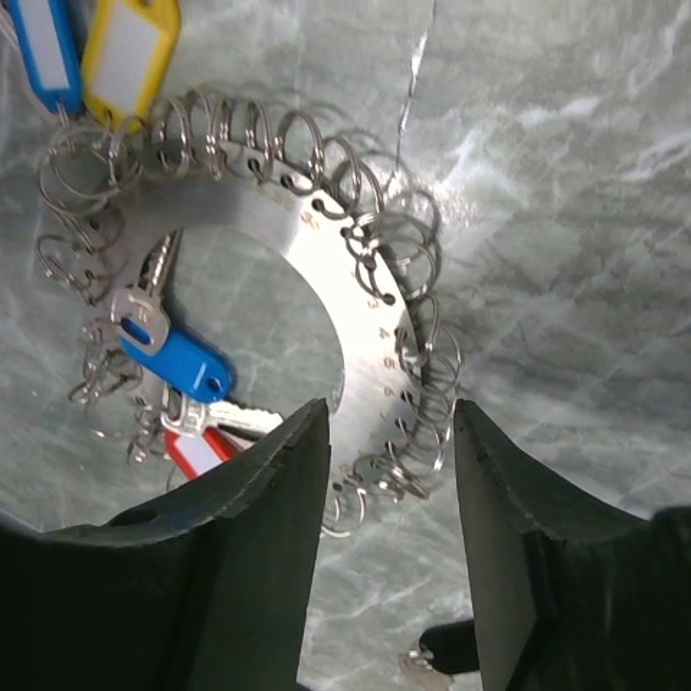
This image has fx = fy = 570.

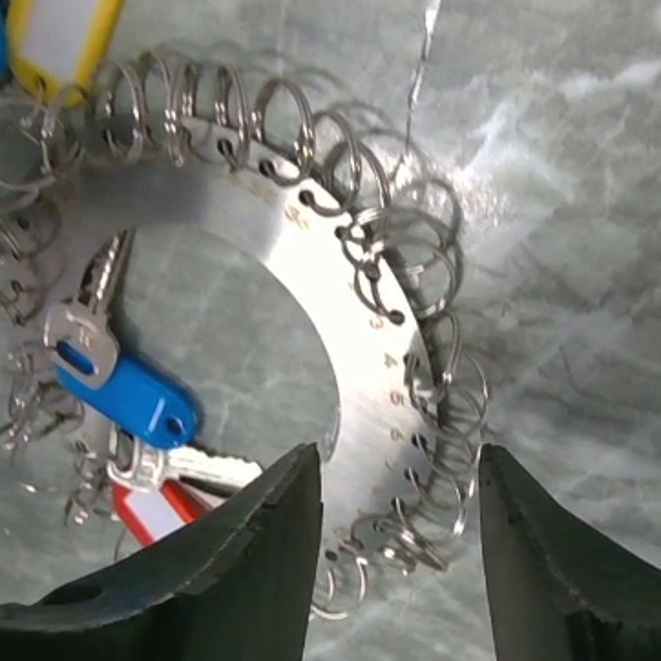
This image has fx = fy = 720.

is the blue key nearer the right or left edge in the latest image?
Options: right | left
left
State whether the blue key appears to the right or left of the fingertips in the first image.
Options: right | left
left
